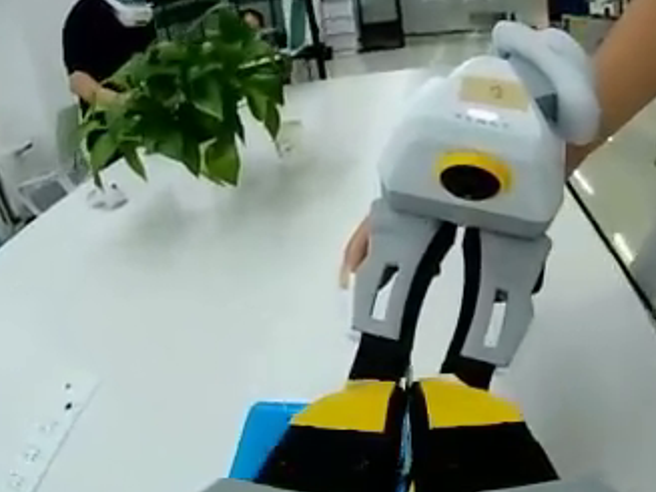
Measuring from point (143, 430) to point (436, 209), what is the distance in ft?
1.11

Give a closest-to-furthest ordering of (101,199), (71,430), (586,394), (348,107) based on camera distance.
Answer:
(586,394), (71,430), (101,199), (348,107)

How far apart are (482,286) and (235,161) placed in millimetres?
522

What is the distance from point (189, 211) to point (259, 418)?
21.35 inches

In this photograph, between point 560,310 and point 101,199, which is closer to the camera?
point 560,310

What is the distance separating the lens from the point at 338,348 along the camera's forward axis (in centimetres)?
40.3

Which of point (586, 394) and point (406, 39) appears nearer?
point (586, 394)

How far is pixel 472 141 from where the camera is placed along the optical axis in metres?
0.14

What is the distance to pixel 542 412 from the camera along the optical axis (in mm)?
284

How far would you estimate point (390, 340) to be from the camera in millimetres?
181

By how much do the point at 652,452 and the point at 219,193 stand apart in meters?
0.78

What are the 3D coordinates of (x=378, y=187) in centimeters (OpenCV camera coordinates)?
(8.3, -9.7, 69.7)

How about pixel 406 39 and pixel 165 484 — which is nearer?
pixel 165 484

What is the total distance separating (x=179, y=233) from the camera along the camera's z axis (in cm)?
68.1

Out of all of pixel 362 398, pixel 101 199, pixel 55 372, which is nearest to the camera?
pixel 362 398

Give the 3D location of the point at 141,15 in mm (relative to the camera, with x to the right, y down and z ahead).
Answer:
(-694, -770, 1222)

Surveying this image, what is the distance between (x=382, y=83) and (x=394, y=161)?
56.91 inches

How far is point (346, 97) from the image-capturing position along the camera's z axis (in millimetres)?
1375

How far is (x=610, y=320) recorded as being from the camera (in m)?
0.34

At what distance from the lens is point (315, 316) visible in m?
0.45

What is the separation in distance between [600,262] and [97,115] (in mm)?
756

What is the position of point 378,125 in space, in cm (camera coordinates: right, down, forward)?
(12.1, -29.8, 101.0)

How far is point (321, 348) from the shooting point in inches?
15.96
